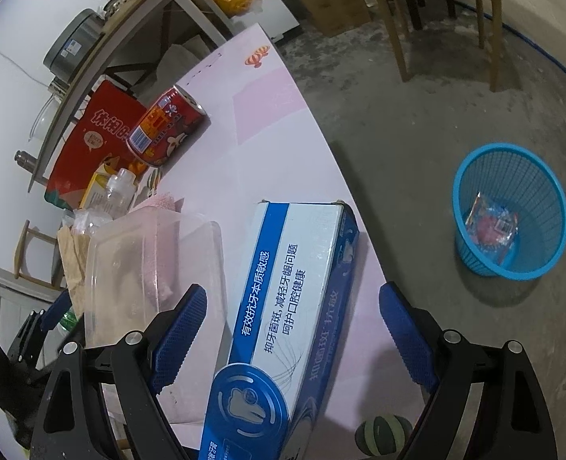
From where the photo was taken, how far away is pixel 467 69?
578mm

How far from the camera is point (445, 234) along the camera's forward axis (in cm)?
50.8

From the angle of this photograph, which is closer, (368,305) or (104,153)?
(368,305)

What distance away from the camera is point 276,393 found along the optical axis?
90 mm

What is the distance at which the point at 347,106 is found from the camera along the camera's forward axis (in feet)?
2.581

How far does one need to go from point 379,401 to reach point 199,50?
148.4cm

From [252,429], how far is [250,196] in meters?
0.155

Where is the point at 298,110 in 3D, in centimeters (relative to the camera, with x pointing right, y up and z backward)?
(1.3, 10.4, -19.8)

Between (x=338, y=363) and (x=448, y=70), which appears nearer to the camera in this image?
(x=338, y=363)

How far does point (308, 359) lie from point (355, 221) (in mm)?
70

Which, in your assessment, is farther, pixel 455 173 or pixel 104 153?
pixel 455 173

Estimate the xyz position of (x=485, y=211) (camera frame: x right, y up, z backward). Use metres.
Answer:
(0.438, 0.037, -0.405)

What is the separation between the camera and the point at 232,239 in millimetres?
180

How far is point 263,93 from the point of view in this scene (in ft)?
0.770

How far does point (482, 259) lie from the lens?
275mm

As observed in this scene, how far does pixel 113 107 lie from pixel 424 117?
2.608 feet

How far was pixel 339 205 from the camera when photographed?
107mm
